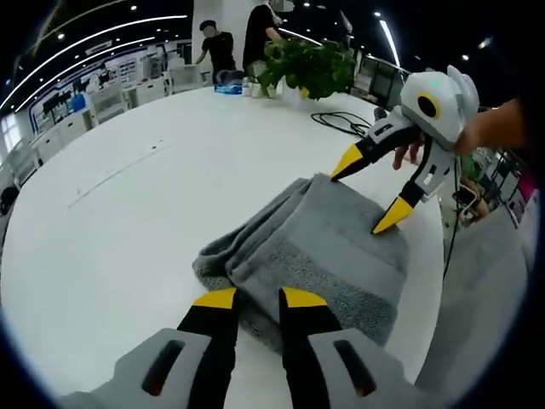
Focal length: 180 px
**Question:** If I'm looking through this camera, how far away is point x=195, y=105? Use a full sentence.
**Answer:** The camera sees point x=195, y=105 at a depth of 56.2 cm.

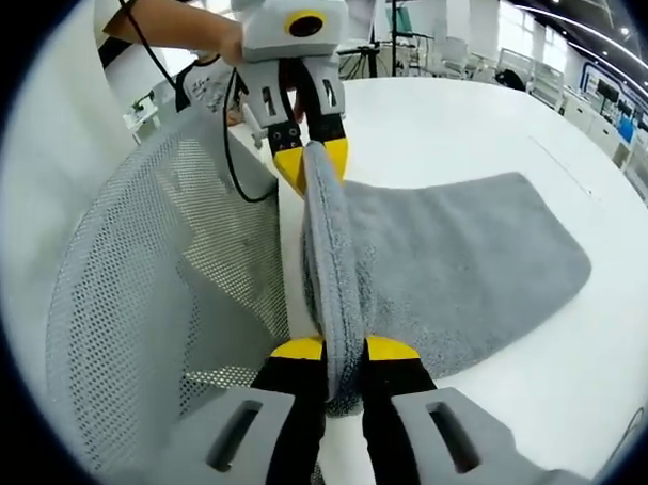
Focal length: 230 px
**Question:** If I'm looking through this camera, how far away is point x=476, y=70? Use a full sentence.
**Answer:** The camera sees point x=476, y=70 at a depth of 193.7 cm.

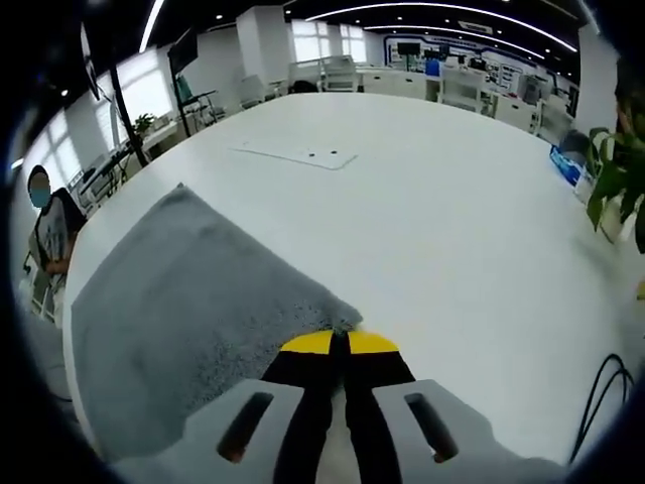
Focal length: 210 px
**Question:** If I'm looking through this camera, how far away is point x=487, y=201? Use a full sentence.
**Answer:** The camera sees point x=487, y=201 at a depth of 21.8 cm.

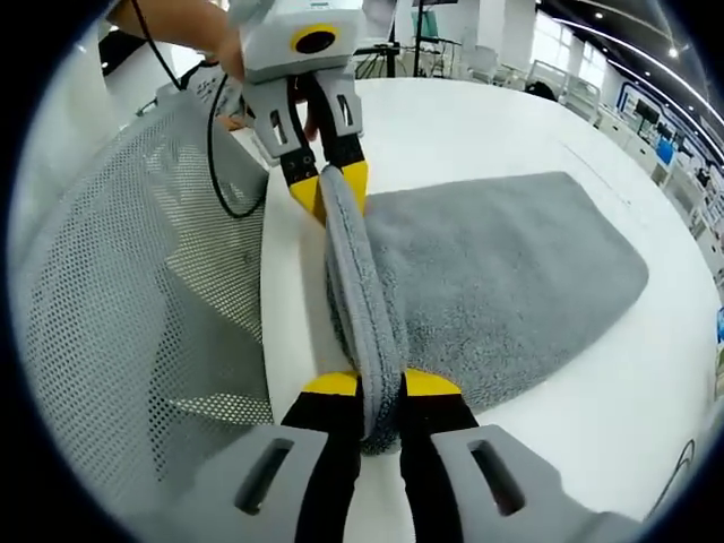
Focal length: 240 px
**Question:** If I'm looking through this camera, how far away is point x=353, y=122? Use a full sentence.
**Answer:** The camera sees point x=353, y=122 at a depth of 15.0 cm.

